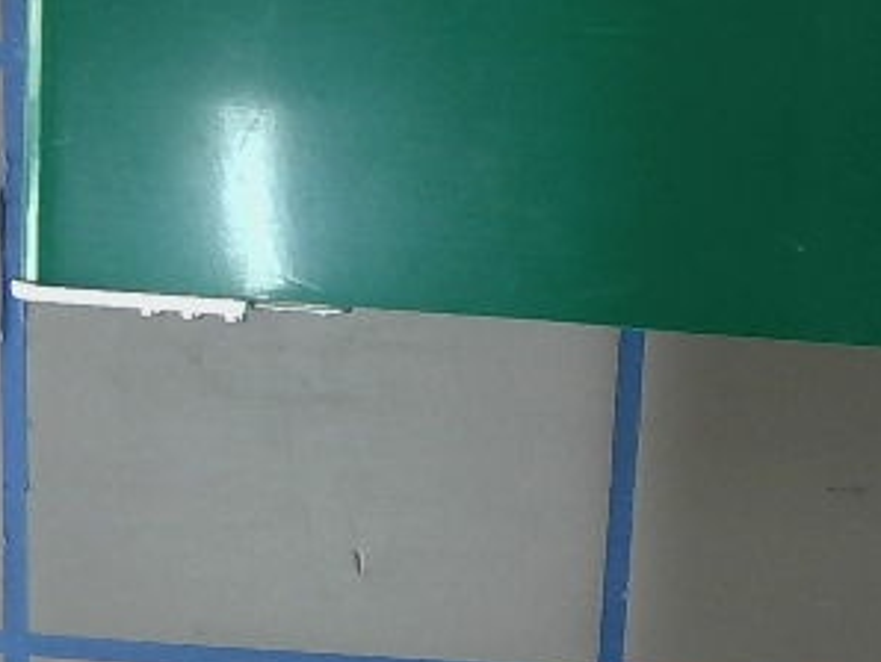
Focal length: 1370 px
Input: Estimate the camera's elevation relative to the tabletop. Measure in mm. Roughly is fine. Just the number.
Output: 517
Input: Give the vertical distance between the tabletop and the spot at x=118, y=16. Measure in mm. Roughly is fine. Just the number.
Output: 71
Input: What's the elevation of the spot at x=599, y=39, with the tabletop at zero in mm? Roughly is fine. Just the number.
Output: 73
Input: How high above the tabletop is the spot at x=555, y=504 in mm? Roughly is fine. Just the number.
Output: 0
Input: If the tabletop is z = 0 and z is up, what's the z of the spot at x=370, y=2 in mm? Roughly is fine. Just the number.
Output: 72
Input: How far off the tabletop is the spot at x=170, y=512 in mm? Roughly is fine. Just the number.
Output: 0
